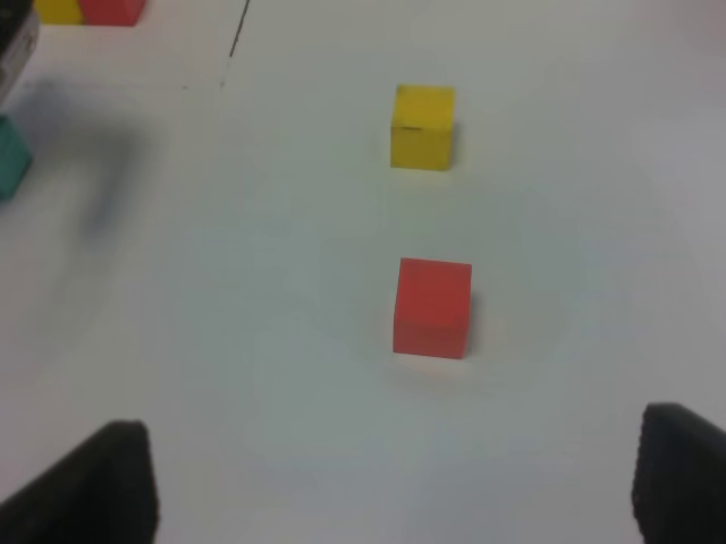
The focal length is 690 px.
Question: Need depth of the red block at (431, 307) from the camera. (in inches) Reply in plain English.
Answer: Looking through the camera, the red block at (431, 307) is about 14.6in away.

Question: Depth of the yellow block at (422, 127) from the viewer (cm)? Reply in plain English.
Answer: Measured from the camera, the yellow block at (422, 127) is 45.1cm away.

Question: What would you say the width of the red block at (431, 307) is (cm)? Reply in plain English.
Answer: The red block at (431, 307) is approximately 4.1cm in width.

